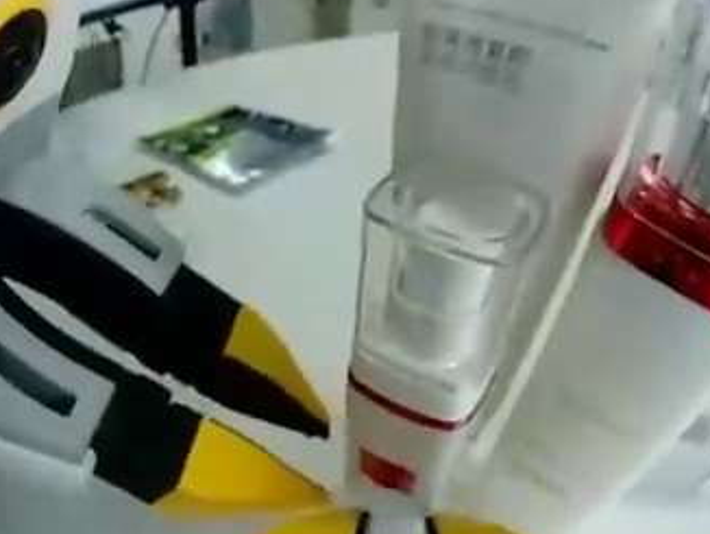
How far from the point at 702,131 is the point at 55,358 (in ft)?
0.451

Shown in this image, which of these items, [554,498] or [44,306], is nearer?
[554,498]

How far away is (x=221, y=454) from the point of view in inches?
3.99

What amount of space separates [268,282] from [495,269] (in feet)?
0.609

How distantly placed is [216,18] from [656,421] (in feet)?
14.013

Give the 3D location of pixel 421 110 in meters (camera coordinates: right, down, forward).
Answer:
(0.013, -0.033, 0.092)

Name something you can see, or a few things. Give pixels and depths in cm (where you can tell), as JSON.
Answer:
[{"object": "green sachet", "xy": [231, 138], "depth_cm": 38.4}, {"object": "tall white Revitalift tube", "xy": [536, 83], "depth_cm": 7.5}, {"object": "clear cap", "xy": [427, 334]}]

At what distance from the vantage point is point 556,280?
0.091 metres

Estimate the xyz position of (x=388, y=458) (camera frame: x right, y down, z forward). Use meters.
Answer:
(0.007, 0.044, 0.099)

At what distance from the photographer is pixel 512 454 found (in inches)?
4.31

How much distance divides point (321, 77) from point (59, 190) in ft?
1.623

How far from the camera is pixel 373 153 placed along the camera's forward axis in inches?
14.71

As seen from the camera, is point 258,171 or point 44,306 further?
point 258,171

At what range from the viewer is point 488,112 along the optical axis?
0.083 meters

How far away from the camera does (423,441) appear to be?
90 mm

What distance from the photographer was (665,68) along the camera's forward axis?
0.062 m

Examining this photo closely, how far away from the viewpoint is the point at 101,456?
0.279 ft

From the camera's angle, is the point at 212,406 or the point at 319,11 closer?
the point at 212,406
